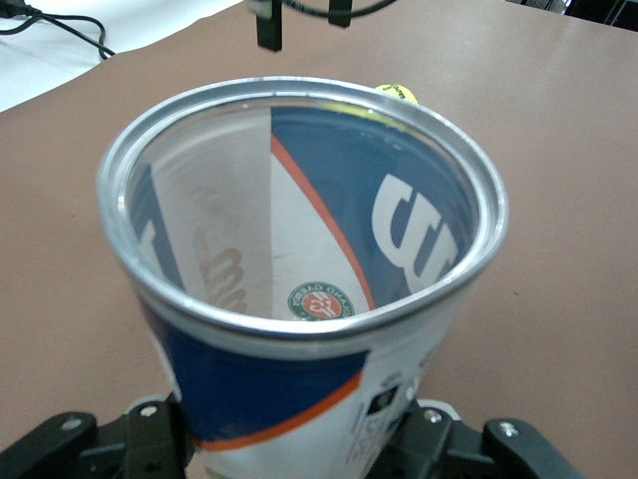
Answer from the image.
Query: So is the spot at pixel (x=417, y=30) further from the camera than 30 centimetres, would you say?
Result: Yes.
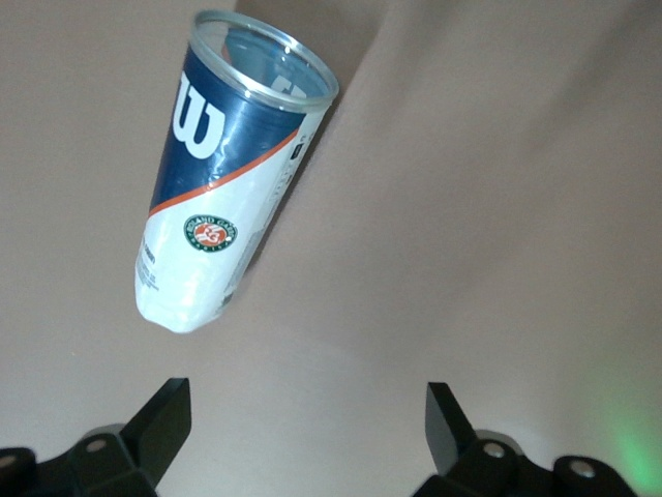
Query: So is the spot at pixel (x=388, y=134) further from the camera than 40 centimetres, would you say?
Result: No.
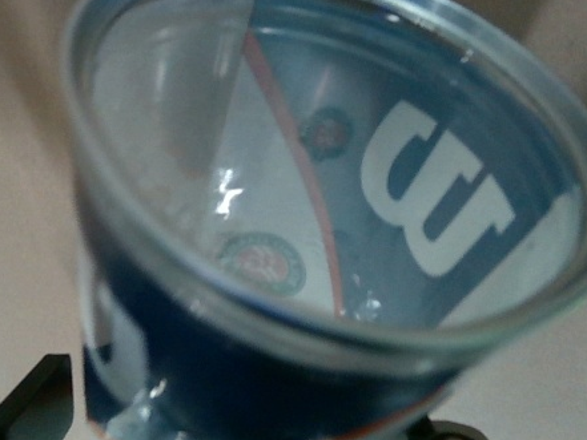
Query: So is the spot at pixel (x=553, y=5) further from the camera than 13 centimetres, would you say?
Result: No.
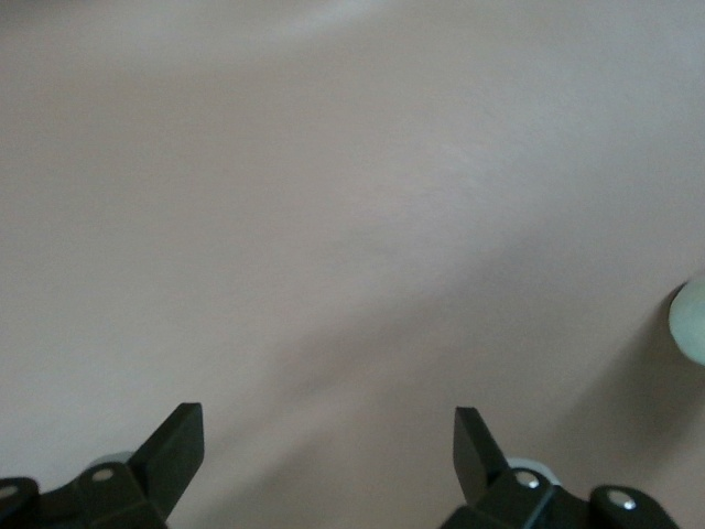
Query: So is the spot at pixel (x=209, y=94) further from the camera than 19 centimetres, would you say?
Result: Yes.
